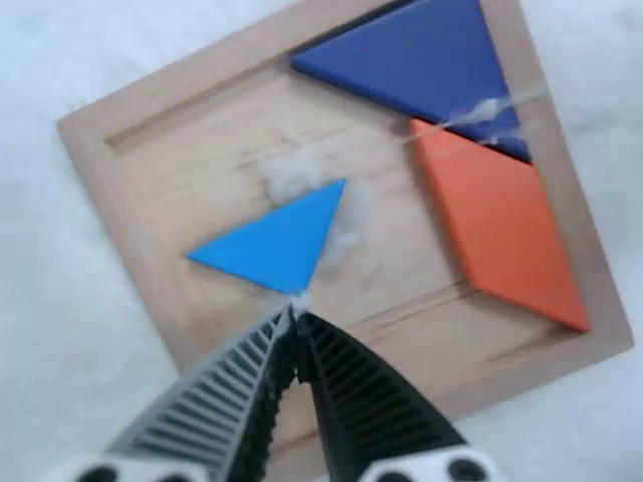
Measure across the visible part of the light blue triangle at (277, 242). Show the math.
Real size ≈ 2.4 cm
Opposite edges: (264, 215), (302, 291)
Size in the image = sqrt((302 - 264)^2 + (291 - 215)^2) = 85 px
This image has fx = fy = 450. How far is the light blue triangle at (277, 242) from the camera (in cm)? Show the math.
Distance = focal length * real size / size in the image = 450 * 2.4 / 85 = 12.7 cm
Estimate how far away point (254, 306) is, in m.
0.132
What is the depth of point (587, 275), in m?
0.121
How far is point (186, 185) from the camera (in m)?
0.127
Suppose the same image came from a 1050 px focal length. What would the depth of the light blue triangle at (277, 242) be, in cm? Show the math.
Distance = focal length * real size / size in the image = 1050 * 2.4 / 85 = 29.6 cm
